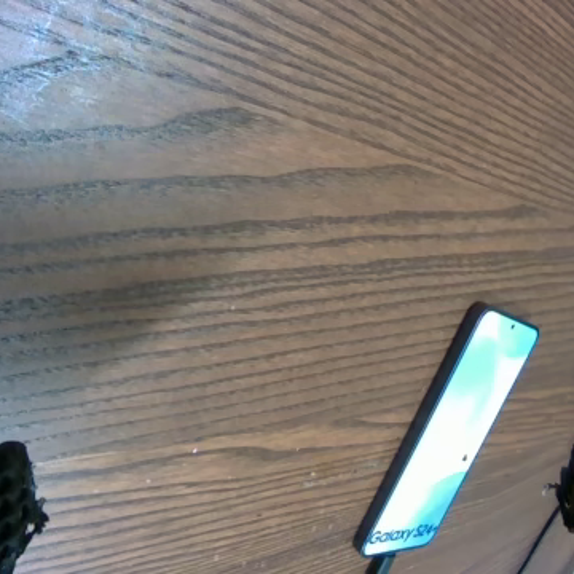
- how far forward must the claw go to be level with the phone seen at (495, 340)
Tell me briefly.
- Roughly 17.1 cm ahead of the tips.
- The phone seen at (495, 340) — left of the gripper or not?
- no
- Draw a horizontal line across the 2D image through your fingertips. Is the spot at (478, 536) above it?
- No.
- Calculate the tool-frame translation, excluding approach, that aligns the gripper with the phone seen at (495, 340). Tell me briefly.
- Move 11.3 cm right and 7.7 cm down.
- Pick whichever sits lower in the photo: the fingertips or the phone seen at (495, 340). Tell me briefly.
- The fingertips are lower in the photo.
